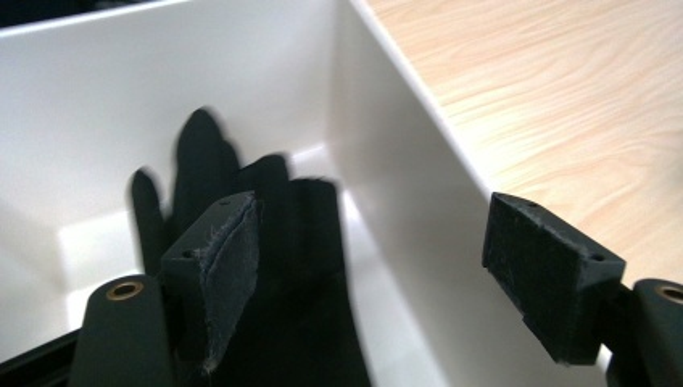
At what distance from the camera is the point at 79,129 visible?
0.639 ft

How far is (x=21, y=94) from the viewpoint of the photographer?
0.167 m

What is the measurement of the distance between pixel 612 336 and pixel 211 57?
0.203 m

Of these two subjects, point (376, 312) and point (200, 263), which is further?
point (376, 312)

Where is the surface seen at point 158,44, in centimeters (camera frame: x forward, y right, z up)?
(17.4, -9.1, 7.5)

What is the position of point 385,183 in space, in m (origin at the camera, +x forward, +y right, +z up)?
(0.224, 0.028, 0.007)

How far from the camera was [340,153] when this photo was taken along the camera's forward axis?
277 mm

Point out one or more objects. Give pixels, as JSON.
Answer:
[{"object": "black glove", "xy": [298, 242]}]

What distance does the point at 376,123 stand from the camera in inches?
8.03

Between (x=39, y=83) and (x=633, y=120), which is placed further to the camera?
(x=633, y=120)

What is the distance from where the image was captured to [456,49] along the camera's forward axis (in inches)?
14.52

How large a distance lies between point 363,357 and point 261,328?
7.0 cm

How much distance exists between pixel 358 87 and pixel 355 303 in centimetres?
14.6

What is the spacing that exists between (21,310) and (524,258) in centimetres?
26.9

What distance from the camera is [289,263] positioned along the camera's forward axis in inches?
8.97

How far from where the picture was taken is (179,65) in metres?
0.187

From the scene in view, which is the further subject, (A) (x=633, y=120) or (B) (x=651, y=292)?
(A) (x=633, y=120)

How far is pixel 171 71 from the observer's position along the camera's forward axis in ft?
0.618
